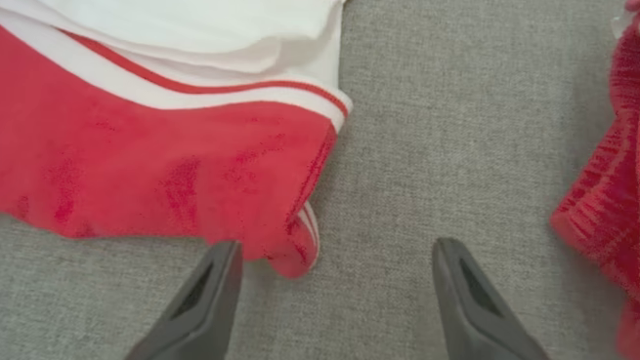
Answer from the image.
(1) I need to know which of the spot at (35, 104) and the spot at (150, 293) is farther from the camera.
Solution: The spot at (35, 104).
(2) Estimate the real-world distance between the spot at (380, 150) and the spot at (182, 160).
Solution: Roughly 0.065 metres.
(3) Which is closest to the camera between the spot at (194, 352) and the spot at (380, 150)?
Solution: The spot at (194, 352).
